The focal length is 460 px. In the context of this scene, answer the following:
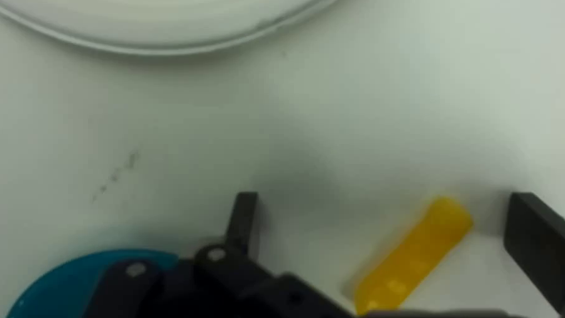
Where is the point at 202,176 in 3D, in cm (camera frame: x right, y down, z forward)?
(-2.8, 0.6, 16.1)

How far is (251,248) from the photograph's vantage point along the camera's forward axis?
0.135m

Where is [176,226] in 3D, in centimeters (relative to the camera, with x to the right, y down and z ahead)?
(-3.8, 2.4, 16.7)

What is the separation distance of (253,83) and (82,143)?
6.2 cm

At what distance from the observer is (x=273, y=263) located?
0.562 feet

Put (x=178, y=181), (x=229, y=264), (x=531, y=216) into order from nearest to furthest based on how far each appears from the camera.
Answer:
(x=229, y=264) → (x=531, y=216) → (x=178, y=181)

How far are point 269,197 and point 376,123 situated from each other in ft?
0.149

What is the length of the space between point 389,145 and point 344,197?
0.079ft

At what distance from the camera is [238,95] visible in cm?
15.2

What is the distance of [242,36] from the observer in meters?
0.130

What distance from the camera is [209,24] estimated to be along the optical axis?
0.420 ft

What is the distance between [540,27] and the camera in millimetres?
144

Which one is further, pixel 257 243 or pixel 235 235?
pixel 257 243

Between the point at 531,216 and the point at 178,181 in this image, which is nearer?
the point at 531,216

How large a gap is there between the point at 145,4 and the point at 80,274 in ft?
0.311

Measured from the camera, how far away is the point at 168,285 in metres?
0.112

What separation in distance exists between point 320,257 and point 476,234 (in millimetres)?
57

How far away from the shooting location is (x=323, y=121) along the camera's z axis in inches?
6.08

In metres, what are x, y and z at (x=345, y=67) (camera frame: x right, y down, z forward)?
(0.020, -0.030, 0.149)

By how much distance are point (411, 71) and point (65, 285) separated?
0.139 metres

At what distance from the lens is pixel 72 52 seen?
14.8cm

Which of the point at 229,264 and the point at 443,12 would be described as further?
the point at 443,12

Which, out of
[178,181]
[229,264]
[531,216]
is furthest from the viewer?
[178,181]
